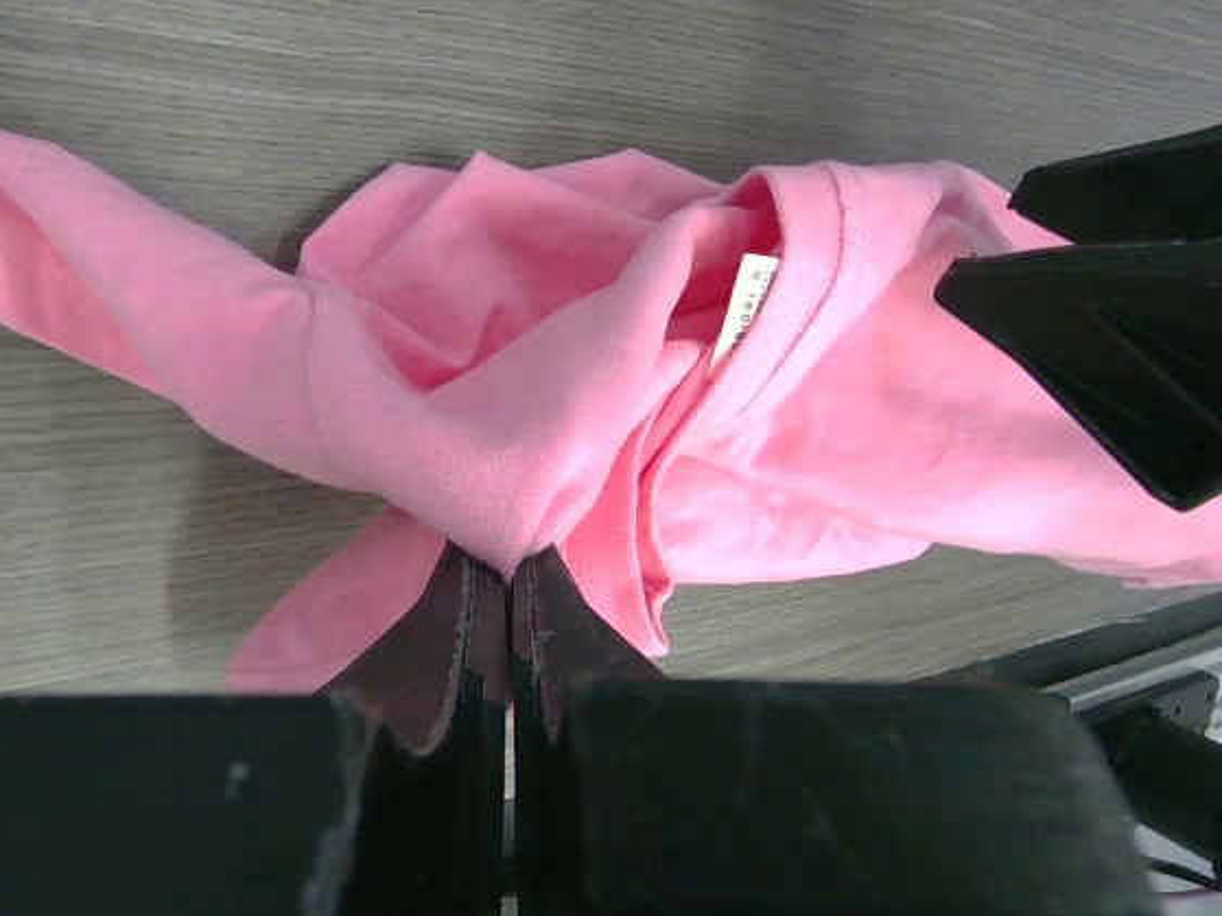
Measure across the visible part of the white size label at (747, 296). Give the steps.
Actual size ≈ 2.5 cm
Endpoints: (727, 359), (762, 254)
Size in the image = √((762 − 727)² + (359 − 254)²) = 111 px
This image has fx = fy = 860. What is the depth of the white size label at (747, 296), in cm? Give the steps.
Depth = focal length × actual size / size in the image = 860 × 2.5 / 111 = 19.4 cm
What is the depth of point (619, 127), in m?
0.259
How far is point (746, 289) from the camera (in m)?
0.192
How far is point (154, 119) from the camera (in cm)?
20.0
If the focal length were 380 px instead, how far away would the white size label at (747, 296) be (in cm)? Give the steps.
Depth = focal length × actual size / size in the image = 380 × 2.5 / 111 = 8.6 cm
